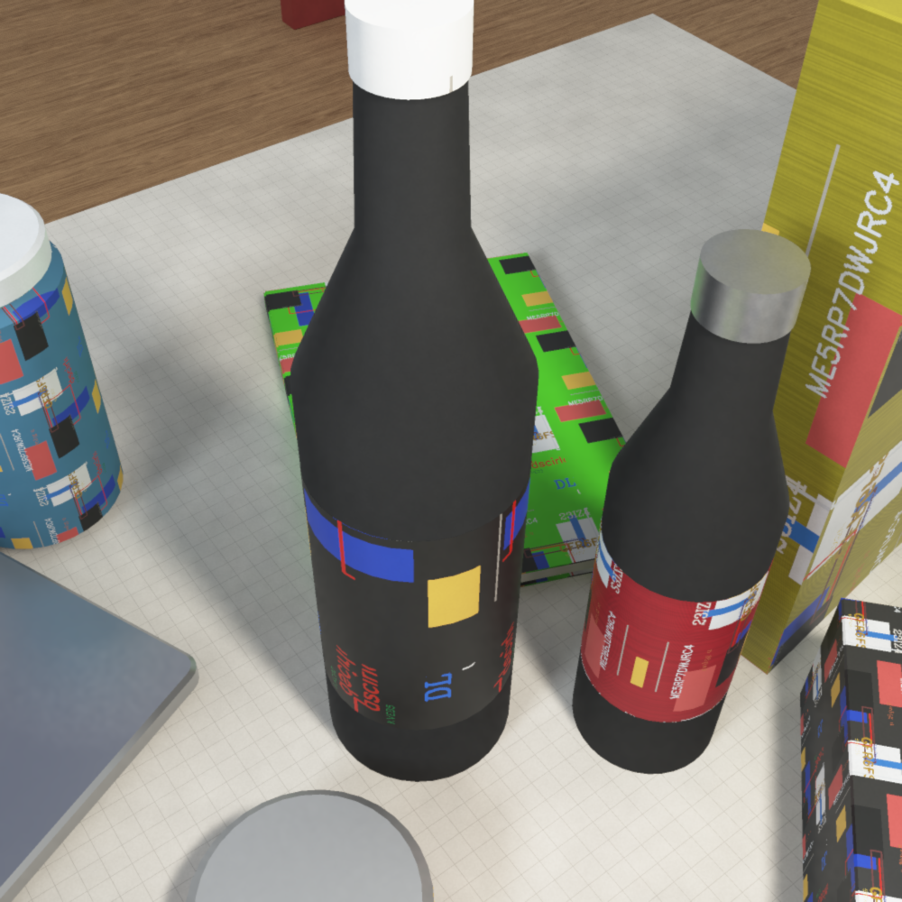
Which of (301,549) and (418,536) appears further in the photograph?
(301,549)

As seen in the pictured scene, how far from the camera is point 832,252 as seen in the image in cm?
35.4

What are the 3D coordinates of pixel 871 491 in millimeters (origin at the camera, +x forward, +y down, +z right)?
(441, 16, 164)

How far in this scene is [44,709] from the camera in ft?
1.51

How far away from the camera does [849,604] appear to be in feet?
1.41

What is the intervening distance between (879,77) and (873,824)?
0.23 meters

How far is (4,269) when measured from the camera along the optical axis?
0.43m

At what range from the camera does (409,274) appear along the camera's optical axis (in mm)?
299

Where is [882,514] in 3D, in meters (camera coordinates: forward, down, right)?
(0.478, 0.027, 0.183)

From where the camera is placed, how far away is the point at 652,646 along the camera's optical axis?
0.40m

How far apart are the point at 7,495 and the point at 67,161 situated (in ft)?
6.46

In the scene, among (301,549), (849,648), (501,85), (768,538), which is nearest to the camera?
(768,538)

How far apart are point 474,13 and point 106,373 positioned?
2.40m

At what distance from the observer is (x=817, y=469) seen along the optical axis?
405 mm

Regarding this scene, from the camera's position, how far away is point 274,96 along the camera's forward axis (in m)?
2.48

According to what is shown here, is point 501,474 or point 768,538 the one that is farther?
point 768,538

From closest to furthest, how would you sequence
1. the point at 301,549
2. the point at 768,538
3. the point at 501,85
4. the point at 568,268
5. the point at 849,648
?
the point at 768,538, the point at 849,648, the point at 301,549, the point at 568,268, the point at 501,85

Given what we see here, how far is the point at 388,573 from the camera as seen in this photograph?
0.36 metres

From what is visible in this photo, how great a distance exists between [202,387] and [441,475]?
31.9 cm

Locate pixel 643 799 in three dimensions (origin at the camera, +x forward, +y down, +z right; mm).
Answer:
(448, 138, 76)

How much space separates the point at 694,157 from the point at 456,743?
1.631ft

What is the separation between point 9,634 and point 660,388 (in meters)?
0.35
